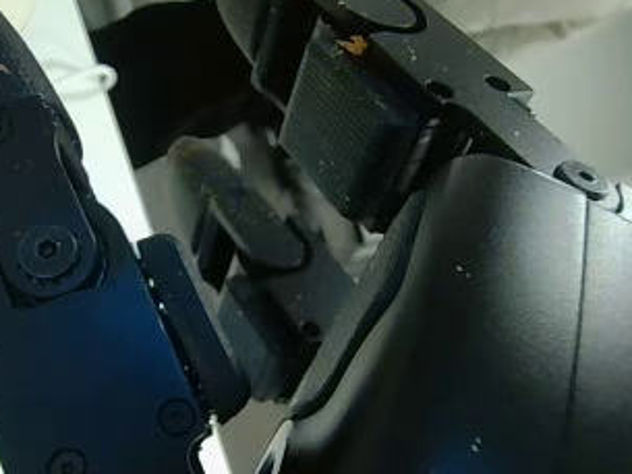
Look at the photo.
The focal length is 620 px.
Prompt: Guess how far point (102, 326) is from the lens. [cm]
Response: 7.1 cm from the camera.

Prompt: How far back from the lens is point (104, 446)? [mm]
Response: 66 mm or so.

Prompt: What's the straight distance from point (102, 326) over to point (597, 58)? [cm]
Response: approx 336.1 cm

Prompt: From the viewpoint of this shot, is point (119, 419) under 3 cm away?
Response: No.

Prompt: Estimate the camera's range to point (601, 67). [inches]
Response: It's roughly 120.3 in from the lens.

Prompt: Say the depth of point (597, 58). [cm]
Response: Somewhere near 305.9 cm.

